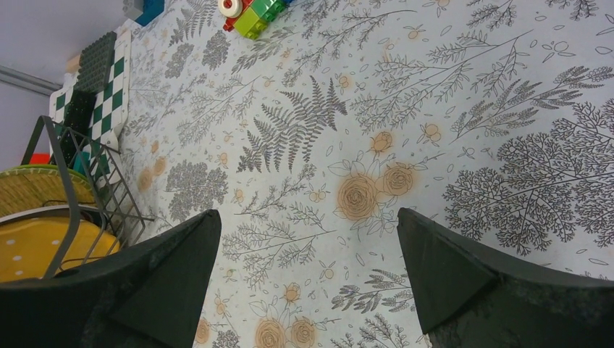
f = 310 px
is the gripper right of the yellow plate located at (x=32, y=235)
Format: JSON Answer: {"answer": true}
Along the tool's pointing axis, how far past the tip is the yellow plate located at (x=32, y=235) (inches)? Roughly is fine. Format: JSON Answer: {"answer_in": 4}
